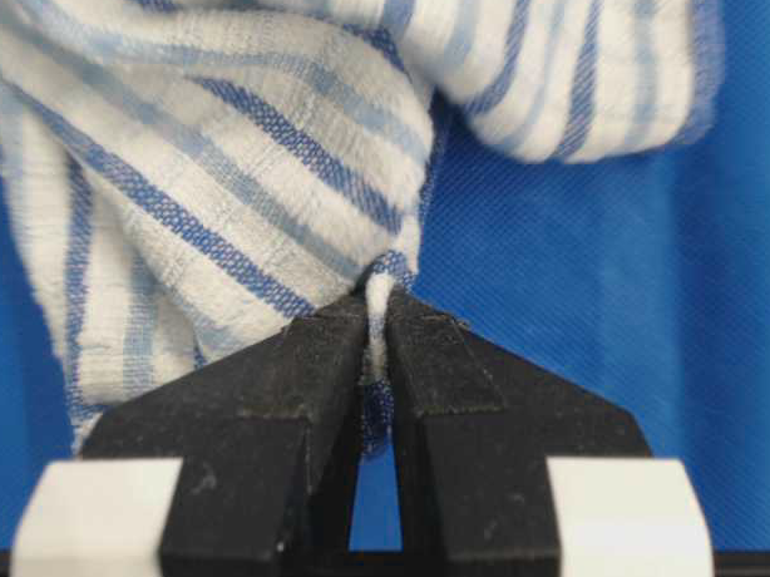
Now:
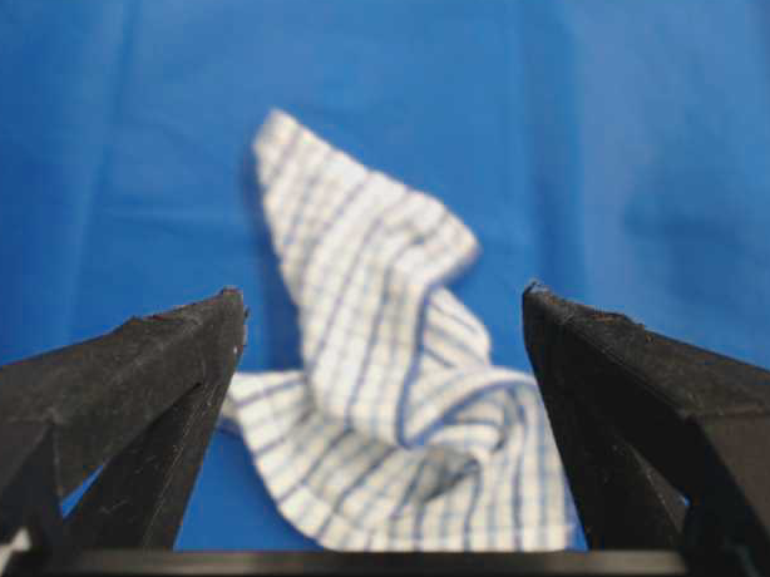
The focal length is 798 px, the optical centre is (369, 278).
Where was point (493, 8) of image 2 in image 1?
out of view
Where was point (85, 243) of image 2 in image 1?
out of view
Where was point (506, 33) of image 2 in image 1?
out of view
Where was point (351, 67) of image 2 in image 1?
out of view
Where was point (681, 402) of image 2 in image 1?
on the gripper
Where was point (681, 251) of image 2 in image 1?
out of view
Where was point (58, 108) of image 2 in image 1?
out of view
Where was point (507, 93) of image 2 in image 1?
out of view
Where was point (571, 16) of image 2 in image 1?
out of view
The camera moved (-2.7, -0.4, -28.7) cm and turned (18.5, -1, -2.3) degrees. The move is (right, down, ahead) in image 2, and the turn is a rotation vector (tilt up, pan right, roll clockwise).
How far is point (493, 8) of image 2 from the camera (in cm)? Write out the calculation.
In image 1: out of view, so can't triangulate
Depth: about 58.7 cm
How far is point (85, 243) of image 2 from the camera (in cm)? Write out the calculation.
In image 1: out of view, so can't triangulate
Depth: about 50.2 cm
